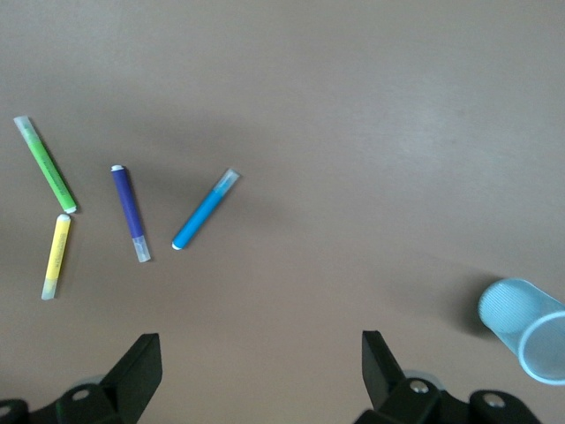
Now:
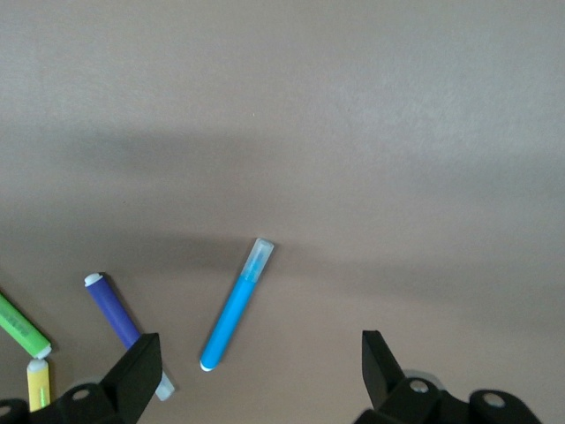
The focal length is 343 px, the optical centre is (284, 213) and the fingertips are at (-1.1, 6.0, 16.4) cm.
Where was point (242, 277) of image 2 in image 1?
[214, 190]
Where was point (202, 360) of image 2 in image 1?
[174, 241]
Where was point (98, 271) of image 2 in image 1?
[121, 164]
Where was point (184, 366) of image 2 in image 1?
[161, 244]
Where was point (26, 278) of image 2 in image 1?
[72, 156]
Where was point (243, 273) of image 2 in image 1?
[215, 188]
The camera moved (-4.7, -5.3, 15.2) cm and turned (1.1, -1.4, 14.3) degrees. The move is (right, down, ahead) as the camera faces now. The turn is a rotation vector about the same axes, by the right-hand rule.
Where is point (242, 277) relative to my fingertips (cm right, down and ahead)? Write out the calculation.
Same point in image 1: (214, 190)
Lens distortion: small
Corrected for the turn = (214, 190) rotated by (-1.1, 1.4, -14.3) degrees = (220, 213)
Parallax in y = 213 - 277 = -64 px
Pixels from centre = 213 - 213 = 0 px
Depth = (focal length · move down - pixels from centre · move ahead) / parallax = (343 · (-5.3) - 0 · 15.2) / (-64) = (-1817.9 - 0) / (-64) = -1817.9 / (-64) = 28.4 cm
Right of the camera = (x - centre x) · depth / focal length = (242 - 284) · 28.4 / 343 = -3.5 cm
Down from the camera = (y - centre y) · depth / focal length = (277 - 213) · 28.4 / 343 = 5.3 cm
Offset = (right, down, depth) - fingertips = (-3.5, 5.3, 28.4) - (-1.1, 6.0, 16.4) = (-2.4, -0.7, 12.0) cm
Is that point where the fingertips would close? no
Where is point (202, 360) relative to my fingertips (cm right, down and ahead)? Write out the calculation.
Same point in image 1: (174, 241)
Lens distortion: small
Corrected for the turn = (174, 241) rotated by (-1.1, 1.4, -14.3) degrees = (194, 273)
Parallax in y = 273 - 360 = -87 px
Pixels from centre = 273 - 213 = 60 px
Depth = (focal length · move down - pixels from centre · move ahead) / parallax = (343 · (-5.3) - 60 · 15.2) / (-87) = (-1817.9 - 912) / (-87) = -2729.9 / (-87) = 31.4 cm
Right of the camera ≈ -7.6 cm
Down from the camera ≈ 13.6 cm
Offset = (right, down, depth) - fingertips = (-7.6, 13.6, 31.4) - (-1.1, 6.0, 16.4) = (-6.5, 7.6, 15.0) cm
Is that point where the fingertips would close? no
